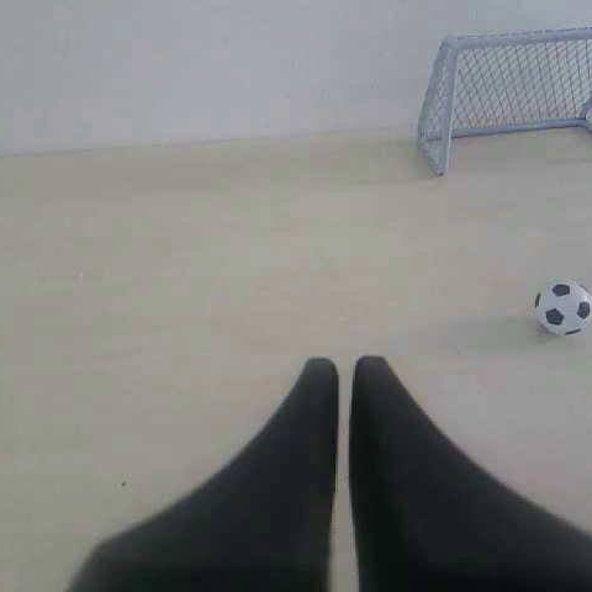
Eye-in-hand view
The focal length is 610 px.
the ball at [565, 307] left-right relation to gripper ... right
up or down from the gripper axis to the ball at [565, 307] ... down
